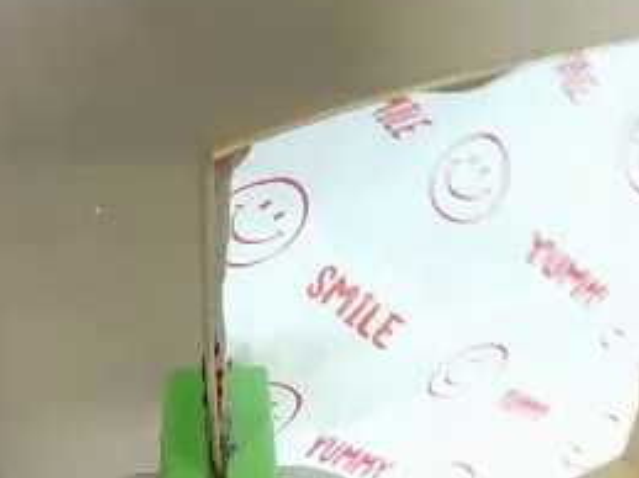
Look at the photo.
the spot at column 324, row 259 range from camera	15.1 centimetres.
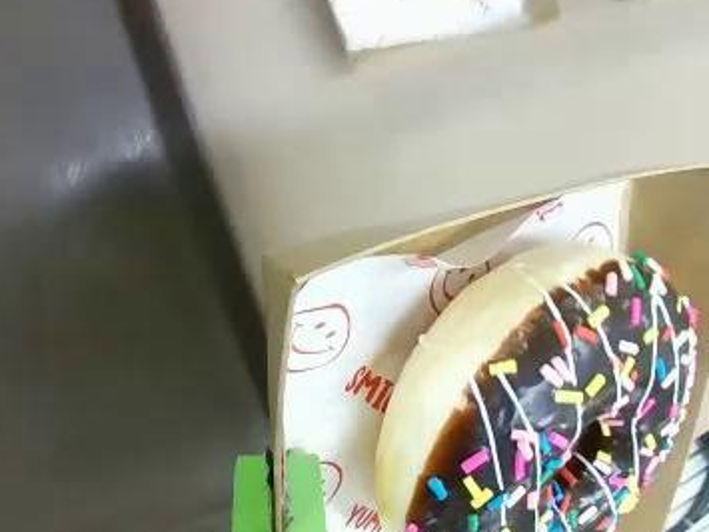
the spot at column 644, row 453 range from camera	17.7 centimetres.
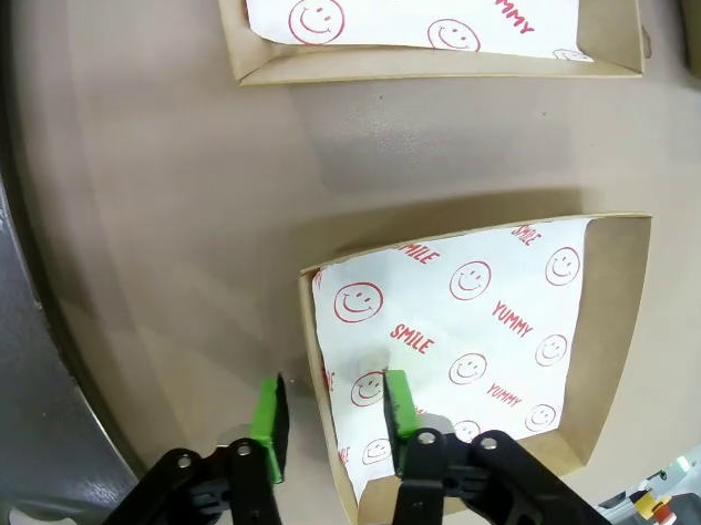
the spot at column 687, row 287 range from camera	18.6 centimetres.
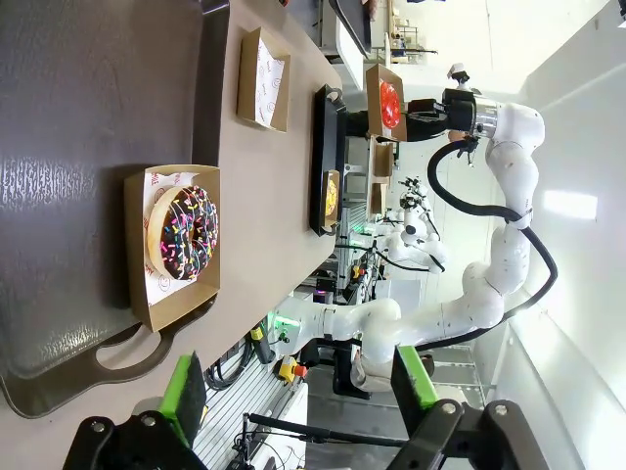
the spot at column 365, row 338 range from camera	102.9 centimetres.
